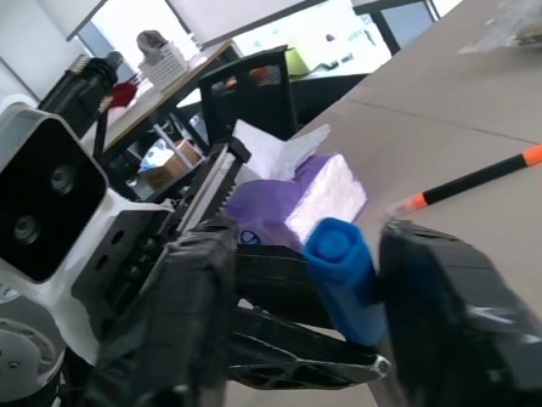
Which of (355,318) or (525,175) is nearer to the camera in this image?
(355,318)

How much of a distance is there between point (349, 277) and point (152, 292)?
0.119 feet

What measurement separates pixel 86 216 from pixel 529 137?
36.7 cm

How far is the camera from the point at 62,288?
146mm

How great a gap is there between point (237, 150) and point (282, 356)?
0.096 m

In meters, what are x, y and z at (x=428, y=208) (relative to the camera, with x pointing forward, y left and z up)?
(0.389, -0.128, -0.004)

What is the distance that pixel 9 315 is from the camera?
21.4 cm

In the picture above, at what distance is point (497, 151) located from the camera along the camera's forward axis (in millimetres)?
396

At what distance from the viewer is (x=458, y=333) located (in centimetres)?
6.4

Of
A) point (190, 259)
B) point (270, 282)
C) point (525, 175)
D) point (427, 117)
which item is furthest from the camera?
point (427, 117)

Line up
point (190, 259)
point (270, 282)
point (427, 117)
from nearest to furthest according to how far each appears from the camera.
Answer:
point (190, 259)
point (270, 282)
point (427, 117)

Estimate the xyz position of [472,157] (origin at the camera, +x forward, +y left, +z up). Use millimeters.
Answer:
(408, -171, 40)

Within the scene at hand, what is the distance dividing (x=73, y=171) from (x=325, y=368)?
89 mm

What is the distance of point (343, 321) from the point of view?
0.101 meters

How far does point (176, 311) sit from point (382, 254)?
0.049 metres

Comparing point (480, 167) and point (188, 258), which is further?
point (480, 167)

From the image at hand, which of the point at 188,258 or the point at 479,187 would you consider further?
the point at 479,187

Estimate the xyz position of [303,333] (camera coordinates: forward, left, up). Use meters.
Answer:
(0.109, -0.007, -0.030)

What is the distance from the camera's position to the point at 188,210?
0.175 meters

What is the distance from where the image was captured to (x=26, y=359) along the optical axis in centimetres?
23.1

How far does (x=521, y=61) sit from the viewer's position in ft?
1.588

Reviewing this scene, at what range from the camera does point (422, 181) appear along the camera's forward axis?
16.71 inches

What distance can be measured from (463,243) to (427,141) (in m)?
0.407
